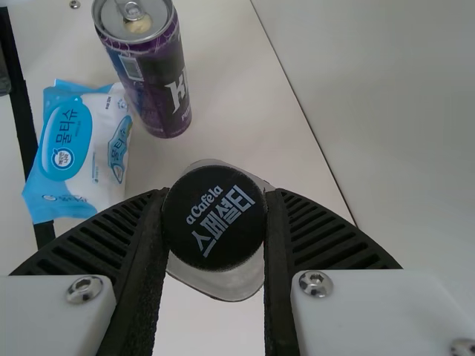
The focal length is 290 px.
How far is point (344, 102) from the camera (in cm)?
28.4
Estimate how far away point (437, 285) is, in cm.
6.1
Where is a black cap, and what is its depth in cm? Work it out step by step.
Location: (213, 222)
Opposite edges: (214, 165), (214, 270)
Apparent span = 270 − 165 = 105 px
True span ≈ 3.6 cm
Distance from the camera = focal length × true span / apparent span = 290 × 3.6 / 105 = 9.9 cm
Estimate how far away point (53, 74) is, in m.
0.35
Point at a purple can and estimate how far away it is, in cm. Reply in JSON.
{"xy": [137, 30], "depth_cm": 19.4}
